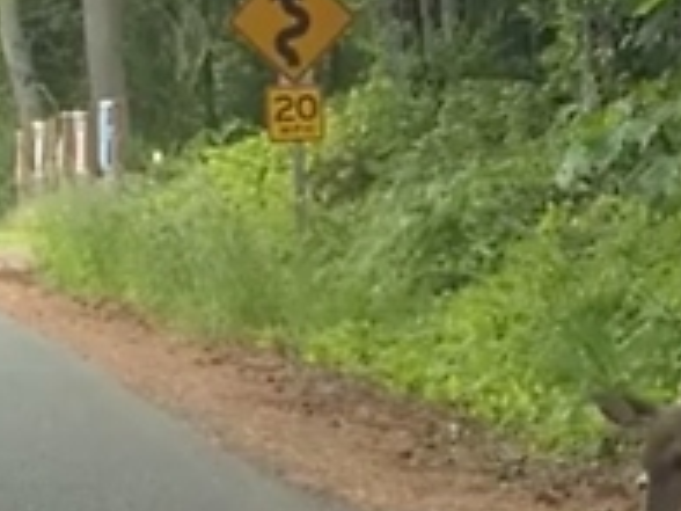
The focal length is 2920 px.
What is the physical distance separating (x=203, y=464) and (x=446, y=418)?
2644mm

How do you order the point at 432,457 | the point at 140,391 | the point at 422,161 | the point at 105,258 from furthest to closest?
the point at 105,258, the point at 422,161, the point at 140,391, the point at 432,457

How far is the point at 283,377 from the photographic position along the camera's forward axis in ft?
64.3

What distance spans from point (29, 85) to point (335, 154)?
27.4 metres

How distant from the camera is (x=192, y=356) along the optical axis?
71.5 ft

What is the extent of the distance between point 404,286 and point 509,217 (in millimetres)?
1004

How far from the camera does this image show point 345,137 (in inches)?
1066

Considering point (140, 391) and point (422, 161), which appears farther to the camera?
point (422, 161)

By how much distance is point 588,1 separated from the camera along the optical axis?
21.9 metres

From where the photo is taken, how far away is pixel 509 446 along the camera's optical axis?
14747 mm

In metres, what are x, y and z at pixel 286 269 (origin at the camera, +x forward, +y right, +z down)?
(23.38, -0.43, 0.11)

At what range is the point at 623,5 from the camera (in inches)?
838

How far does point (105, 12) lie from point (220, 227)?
19353 millimetres

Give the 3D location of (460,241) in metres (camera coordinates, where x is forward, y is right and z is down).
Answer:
(21.94, 0.89, -0.10)

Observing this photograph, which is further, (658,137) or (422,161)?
(422,161)

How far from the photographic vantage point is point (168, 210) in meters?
28.9

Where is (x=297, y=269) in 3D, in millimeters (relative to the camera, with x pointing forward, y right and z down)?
(23289, -346, 110)

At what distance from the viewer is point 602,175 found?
68.7ft

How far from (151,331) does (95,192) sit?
33.5ft

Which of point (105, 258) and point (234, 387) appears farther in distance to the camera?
point (105, 258)

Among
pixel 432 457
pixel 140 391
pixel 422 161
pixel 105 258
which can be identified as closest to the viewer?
pixel 432 457

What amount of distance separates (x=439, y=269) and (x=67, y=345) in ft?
9.72

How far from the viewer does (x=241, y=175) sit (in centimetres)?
2984
